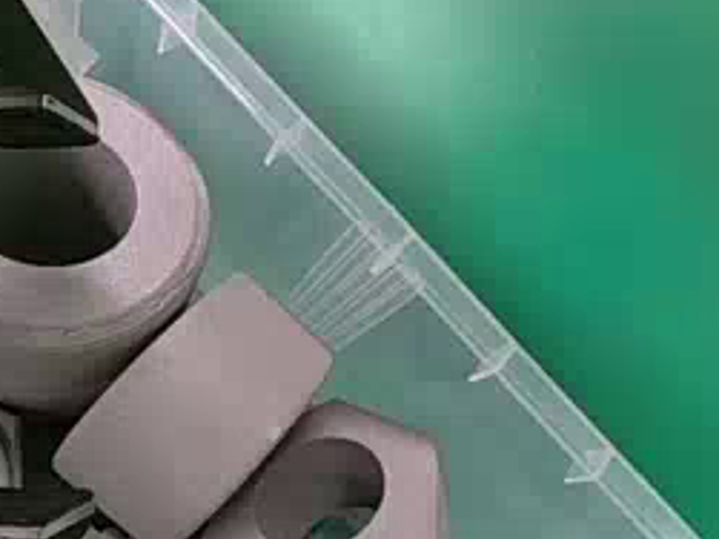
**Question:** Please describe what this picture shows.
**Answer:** The picture shows several pinkish-grey parts, some with round holes, beside dark gripper fingers and a clear plastic edge with small ribs, against a green background.

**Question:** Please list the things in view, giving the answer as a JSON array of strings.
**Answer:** ["pinkish-grey ring-shaped part", "pinkish-grey block-like part with rounded corners", "pinkish-grey angular part with a round hole", "dark gripper fingers", "clear plastic edge with ribs", "green surface"]

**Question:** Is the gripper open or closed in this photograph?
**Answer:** The gripper appears to be open, as its dark fingertips are apart.

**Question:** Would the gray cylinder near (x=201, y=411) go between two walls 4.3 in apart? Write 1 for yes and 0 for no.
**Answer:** 1

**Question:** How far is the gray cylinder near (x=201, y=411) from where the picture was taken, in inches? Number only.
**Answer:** 7.5

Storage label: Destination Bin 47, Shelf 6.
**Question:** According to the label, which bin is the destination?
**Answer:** Bin 47.

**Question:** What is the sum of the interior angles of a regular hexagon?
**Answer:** The interior angles of a regular hexagon sum to 720 degrees.

